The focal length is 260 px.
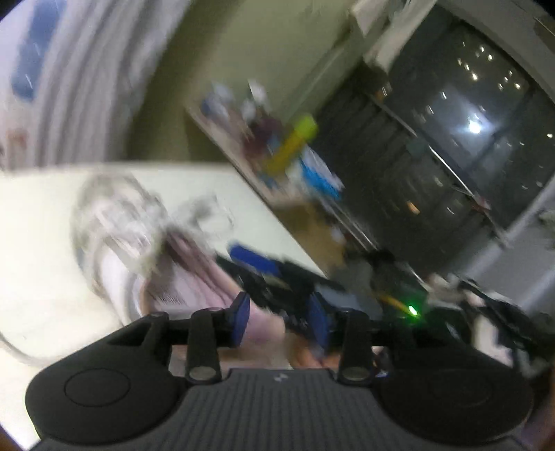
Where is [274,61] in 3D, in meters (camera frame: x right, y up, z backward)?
(-0.021, 0.820, -0.997)

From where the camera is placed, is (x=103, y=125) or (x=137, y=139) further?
(x=137, y=139)

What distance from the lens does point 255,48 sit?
86.2 cm

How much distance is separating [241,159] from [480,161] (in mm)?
1808

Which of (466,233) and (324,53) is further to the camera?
(466,233)

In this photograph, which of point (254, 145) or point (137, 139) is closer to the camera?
point (254, 145)

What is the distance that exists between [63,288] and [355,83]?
2.192m

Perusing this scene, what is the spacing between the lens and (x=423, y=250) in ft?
5.902

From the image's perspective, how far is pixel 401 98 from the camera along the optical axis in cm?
165.5

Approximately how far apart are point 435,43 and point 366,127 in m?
1.052

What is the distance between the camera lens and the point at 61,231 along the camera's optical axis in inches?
7.65

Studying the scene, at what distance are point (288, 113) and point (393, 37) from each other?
865mm

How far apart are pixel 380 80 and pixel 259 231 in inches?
76.08

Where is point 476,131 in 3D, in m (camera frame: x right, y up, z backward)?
(1.514, 0.824, -1.428)

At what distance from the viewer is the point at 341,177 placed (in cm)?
201.5

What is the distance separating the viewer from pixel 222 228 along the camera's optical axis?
0.362 m

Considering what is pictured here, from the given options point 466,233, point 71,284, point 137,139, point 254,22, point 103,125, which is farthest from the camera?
point 466,233

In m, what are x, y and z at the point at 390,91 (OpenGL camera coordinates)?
(0.884, 1.175, -1.681)

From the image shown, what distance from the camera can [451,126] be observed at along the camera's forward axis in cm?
152.0

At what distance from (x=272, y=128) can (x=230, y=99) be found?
28.0cm

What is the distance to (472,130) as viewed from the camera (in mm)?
1446

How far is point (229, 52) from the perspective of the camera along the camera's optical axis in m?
0.807

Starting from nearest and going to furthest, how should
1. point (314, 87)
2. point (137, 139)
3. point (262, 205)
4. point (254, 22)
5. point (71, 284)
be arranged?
point (71, 284) < point (262, 205) < point (254, 22) < point (137, 139) < point (314, 87)
